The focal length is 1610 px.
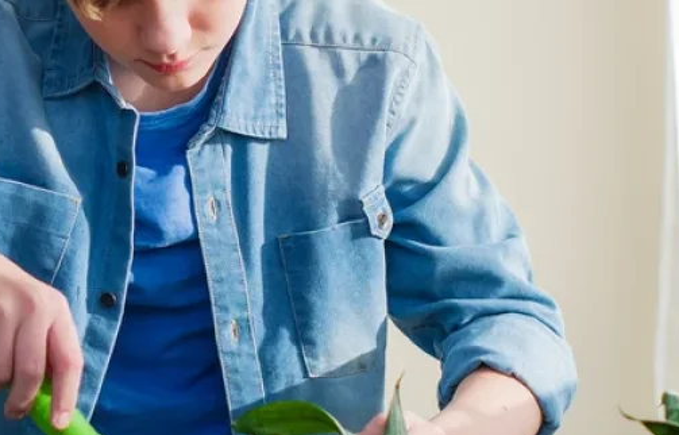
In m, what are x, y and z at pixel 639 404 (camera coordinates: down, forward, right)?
(0.29, 2.51, 0.46)

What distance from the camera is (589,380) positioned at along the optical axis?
2512mm

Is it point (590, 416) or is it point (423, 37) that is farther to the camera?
point (590, 416)

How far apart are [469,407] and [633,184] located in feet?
4.97

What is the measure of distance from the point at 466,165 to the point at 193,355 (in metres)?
0.27

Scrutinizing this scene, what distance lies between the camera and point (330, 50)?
1.30 metres

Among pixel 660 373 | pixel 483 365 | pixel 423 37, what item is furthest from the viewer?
pixel 660 373

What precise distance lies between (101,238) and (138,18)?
8.6 inches

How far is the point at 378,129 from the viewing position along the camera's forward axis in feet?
4.20

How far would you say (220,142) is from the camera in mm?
1254

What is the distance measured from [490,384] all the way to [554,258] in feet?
4.74

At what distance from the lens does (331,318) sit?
50.5 inches

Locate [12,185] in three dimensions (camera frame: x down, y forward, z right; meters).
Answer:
(-0.03, 1.24, -0.25)

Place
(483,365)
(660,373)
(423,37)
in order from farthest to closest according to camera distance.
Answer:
(660,373), (423,37), (483,365)

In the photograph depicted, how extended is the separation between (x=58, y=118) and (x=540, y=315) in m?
0.41

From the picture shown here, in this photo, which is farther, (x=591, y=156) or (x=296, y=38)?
(x=591, y=156)

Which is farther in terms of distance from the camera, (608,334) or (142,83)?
(608,334)

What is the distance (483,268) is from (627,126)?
52.8 inches

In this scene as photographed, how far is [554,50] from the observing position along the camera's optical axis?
2.55 metres

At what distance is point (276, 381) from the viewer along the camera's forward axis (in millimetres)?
1259

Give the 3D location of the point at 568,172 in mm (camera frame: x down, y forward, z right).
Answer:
(-69, 2529, 352)

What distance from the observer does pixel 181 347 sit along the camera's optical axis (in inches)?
50.1

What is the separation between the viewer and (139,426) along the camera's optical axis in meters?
1.26
